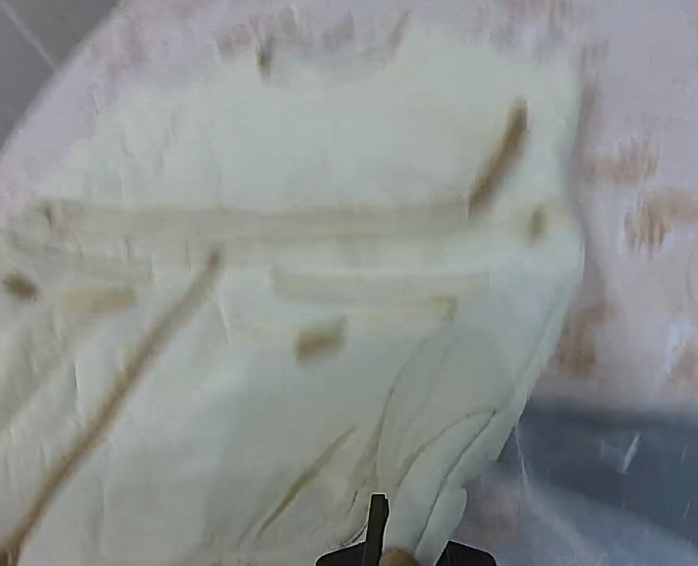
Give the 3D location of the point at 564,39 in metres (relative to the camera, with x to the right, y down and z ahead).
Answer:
(0.218, -0.276, 0.462)

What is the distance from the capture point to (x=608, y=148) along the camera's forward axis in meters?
0.369

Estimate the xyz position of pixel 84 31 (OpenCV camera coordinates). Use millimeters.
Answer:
(-926, -921, 1415)

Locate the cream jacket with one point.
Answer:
(242, 298)

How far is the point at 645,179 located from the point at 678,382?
169 mm

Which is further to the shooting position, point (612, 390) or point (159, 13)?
point (159, 13)

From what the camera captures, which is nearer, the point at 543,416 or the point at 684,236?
the point at 543,416

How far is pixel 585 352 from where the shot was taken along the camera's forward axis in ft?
0.965

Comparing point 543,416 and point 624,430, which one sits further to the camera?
point 543,416

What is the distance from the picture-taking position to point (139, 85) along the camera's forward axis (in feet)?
2.064

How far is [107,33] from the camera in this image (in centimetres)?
84.6

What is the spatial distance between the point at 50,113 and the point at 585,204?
837mm

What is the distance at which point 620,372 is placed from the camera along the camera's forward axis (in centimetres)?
28.1

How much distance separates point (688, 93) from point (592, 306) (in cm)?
28.0

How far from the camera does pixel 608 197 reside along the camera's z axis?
13.52 inches

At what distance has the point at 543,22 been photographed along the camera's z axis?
0.488 meters

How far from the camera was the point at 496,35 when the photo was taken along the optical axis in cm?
48.9

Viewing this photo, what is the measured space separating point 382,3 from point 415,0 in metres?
0.043
